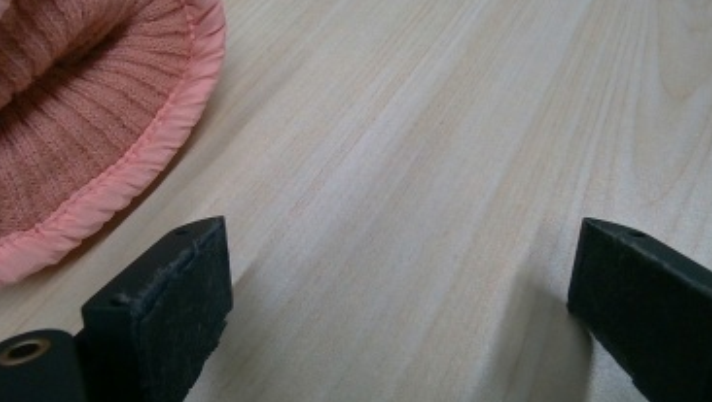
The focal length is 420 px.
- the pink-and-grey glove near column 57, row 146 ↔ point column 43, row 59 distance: 2.0 cm
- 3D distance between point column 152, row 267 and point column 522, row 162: 10.1 cm
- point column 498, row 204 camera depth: 11.7 cm
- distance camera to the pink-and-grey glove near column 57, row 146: 10.1 cm
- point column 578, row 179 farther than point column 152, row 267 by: 5.3 cm
